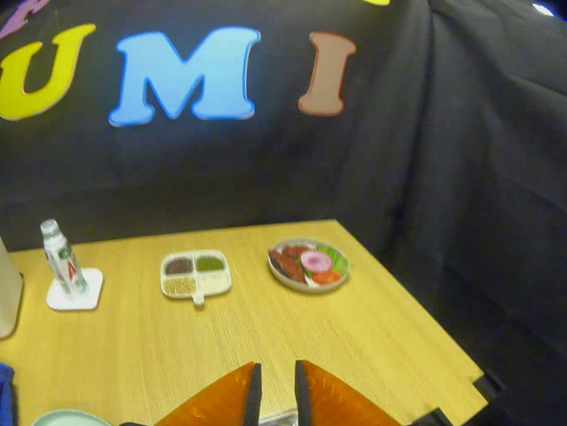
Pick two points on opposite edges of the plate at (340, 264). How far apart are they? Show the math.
Real span ≈ 20.7 cm
Edge pixels: (267, 258), (350, 272)
Span in pixels = √((350 − 267)² + (272 − 258)²) = 84 px
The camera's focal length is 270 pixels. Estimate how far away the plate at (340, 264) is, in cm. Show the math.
Depth = focal length × real span / span in pixels = 270 × 20.7 / 84 = 66.5 cm
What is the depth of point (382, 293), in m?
0.646
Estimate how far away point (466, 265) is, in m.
0.694
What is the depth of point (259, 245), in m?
0.753
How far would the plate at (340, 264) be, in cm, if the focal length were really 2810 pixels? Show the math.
Depth = focal length × real span / span in pixels = 2810 × 20.7 / 84 = 692.5 cm
